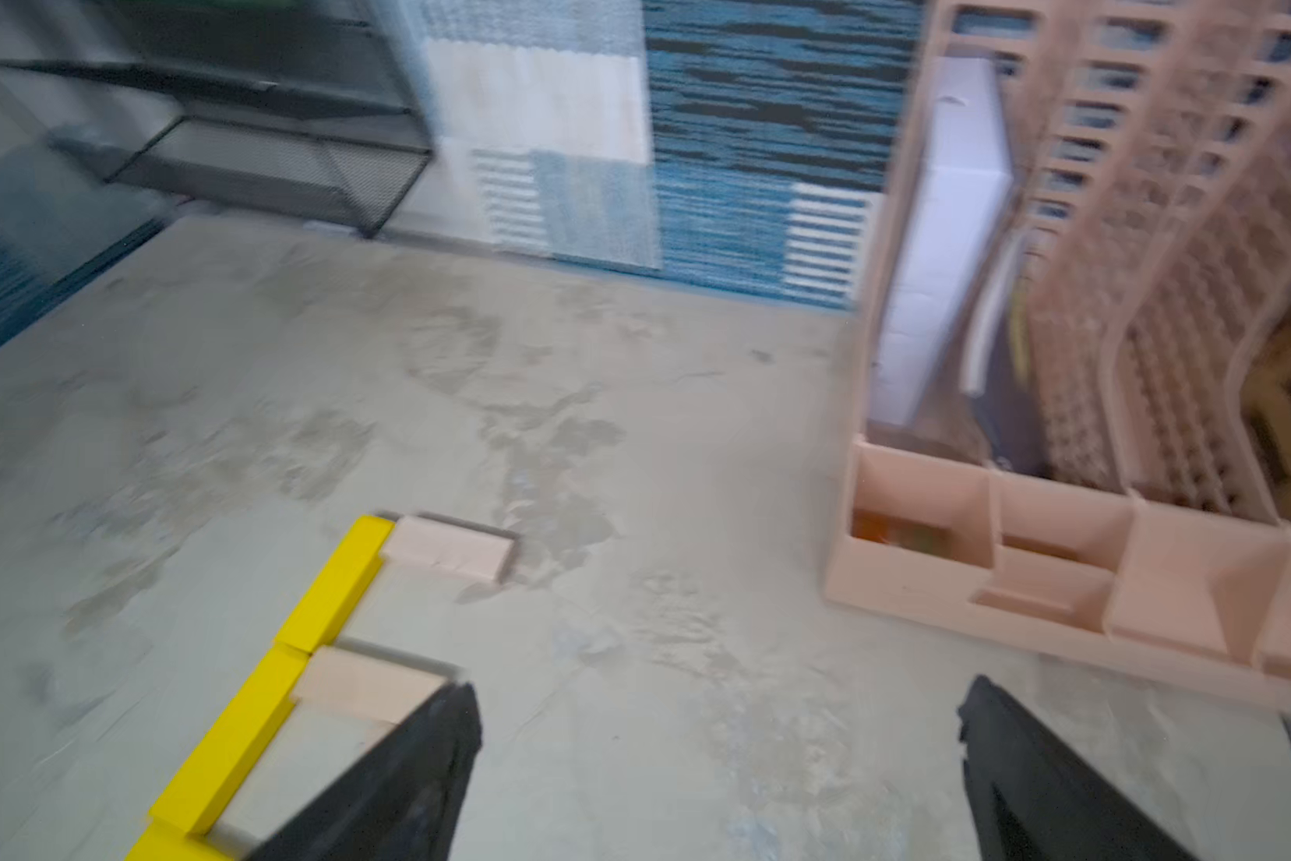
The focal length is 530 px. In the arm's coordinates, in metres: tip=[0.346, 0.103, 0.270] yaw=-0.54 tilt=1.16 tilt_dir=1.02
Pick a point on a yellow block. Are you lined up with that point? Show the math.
Yellow block: at (345, 577)
Going straight down, the gripper lands at: (711, 848)
Gap right in the picture: about -0.256 m
Gap up in the picture: about 0.137 m
Picture right, in the arm's axes = (cos(yaw), sin(yaw)) = (cos(-0.54), sin(-0.54)) = (0.858, -0.514)
Picture up, in the arm's axes = (-sin(yaw), cos(yaw)) = (0.514, 0.858)
Move = gap right * picture right + gap up * picture up = -0.256 * (0.858, -0.514) + 0.137 * (0.514, 0.858) = (-0.149, 0.249) m
Target = tip + move = (0.346, 0.103) + (-0.149, 0.249) = (0.197, 0.352) m
Distance to move = sqrt((-0.149)^2 + 0.249^2) = 0.290 m
Lined up (within 0.02 m)? 0.290 >= 0.02, so no
